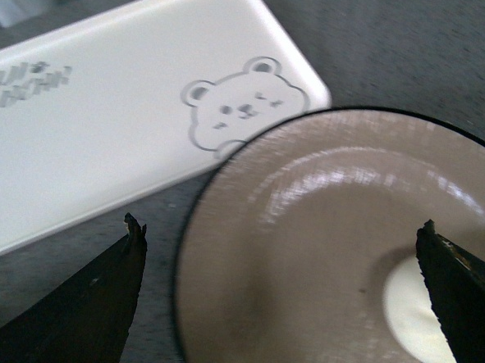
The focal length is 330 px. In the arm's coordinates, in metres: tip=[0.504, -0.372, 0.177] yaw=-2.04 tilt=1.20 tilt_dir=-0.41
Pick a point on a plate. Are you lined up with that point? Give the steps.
Plate: pixel (302, 227)
Going straight down, the gripper lands at: (289, 328)
Gap right in the picture ≈ 0.013 m
Gap up in the picture ≈ 0.059 m
Picture right, in the arm's axes = (cos(yaw), sin(yaw)) = (cos(-2.04), sin(-2.04)) = (-0.452, -0.892)
Picture up, in the arm's axes = (-sin(yaw), cos(yaw)) = (0.892, -0.452)
Move = gap right × picture right + gap up × picture up = 0.013 × (-0.452, -0.892) + 0.059 × (0.892, -0.452) = (0.047, -0.038) m
Goal = tip + move = (0.504, -0.372) + (0.047, -0.038) = (0.551, -0.410) m
Length of the move = √(0.047² + (-0.038)²) = 0.060 m
Lined up (within 0.02 m)? 0.060 ≥ 0.02, so no
